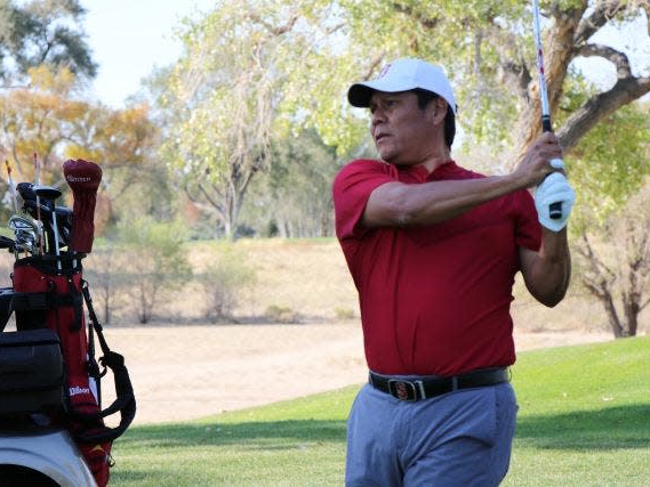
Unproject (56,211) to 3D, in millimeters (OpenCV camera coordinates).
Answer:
(-937, -112, 4745)

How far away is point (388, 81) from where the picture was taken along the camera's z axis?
13.2 feet

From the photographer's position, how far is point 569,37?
682 inches

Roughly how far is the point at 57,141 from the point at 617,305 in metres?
29.5

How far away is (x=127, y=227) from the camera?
42014 millimetres

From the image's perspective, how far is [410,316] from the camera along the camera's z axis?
3807mm

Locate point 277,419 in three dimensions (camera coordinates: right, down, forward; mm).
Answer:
(-631, 2314, 17864)

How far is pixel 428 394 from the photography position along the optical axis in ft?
12.5

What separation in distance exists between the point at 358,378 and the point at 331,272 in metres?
22.9

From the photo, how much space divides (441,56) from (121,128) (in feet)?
133

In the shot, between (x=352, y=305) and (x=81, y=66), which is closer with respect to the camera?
(x=352, y=305)

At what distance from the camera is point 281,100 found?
756 inches

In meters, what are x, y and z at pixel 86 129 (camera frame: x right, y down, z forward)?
(-9.67, -4.63, 55.04)

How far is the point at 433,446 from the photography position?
378 cm

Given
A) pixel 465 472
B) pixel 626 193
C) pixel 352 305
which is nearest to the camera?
pixel 465 472

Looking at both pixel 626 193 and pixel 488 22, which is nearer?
pixel 488 22

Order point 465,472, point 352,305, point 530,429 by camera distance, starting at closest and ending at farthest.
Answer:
point 465,472
point 530,429
point 352,305

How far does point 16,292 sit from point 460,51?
46.5ft

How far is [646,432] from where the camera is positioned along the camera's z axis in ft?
43.2

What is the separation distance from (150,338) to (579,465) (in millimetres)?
26969

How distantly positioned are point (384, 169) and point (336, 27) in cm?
1444

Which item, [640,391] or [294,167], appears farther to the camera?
[294,167]

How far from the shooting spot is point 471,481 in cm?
376
